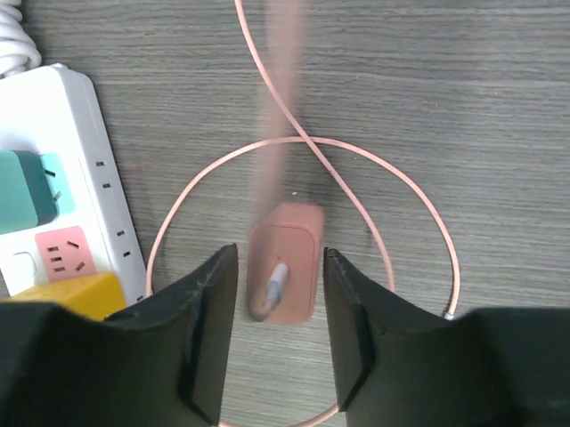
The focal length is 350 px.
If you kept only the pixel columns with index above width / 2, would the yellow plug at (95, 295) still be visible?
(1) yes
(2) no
2

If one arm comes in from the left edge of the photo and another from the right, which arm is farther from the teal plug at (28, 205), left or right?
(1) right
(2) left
1

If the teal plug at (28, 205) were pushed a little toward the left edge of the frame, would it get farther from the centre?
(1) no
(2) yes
2

